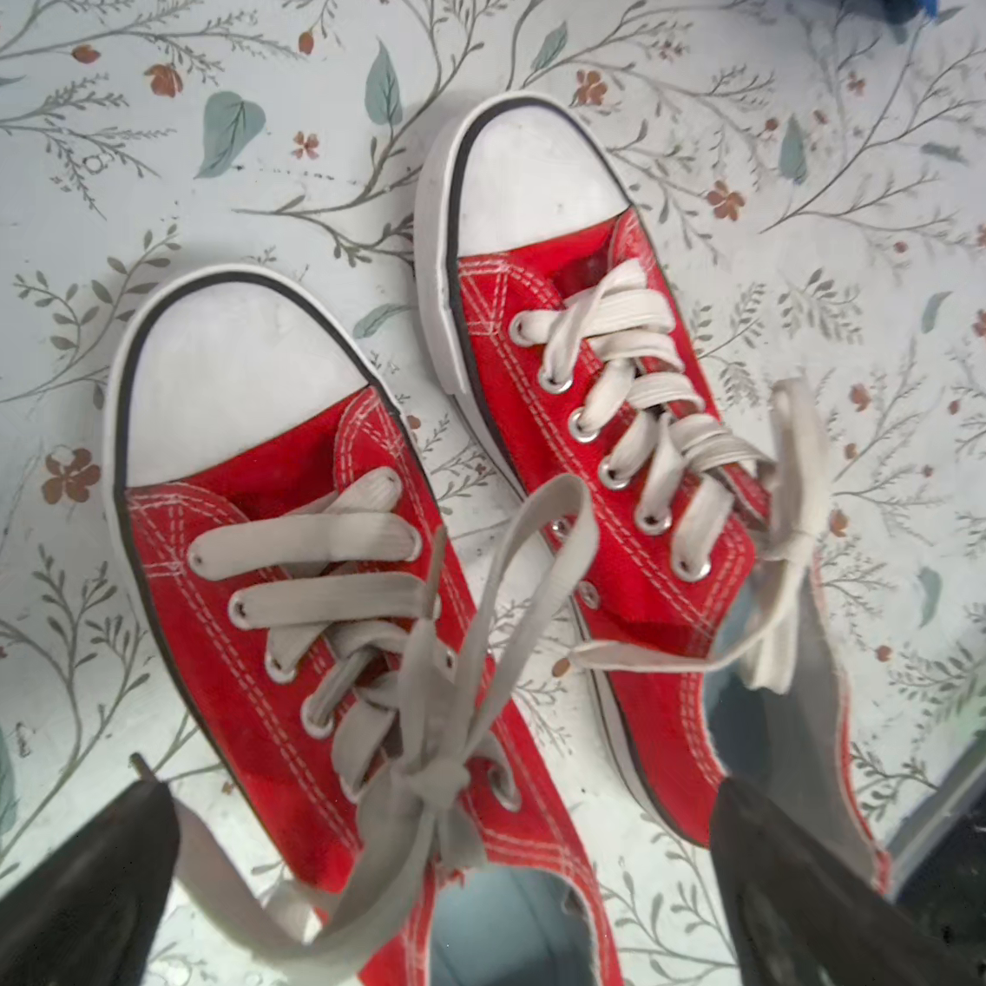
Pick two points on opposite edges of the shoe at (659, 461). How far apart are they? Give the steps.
Actual size ≈ 18.6 cm
Opposite edges: (492, 98), (765, 690)
Apparent size = √((765 − 492)² + (690 − 98)²) = 652 px
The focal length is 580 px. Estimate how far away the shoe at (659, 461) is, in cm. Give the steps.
Distance = focal length × actual size ÷ apparent size = 580 × 18.6 ÷ 652 = 16.5 cm
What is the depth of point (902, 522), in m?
0.27
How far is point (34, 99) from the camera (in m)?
0.19
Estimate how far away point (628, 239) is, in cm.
19.2
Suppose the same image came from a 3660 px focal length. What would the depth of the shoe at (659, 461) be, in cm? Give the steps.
Distance = focal length × actual size ÷ apparent size = 3660 × 18.6 ÷ 652 = 104.4 cm
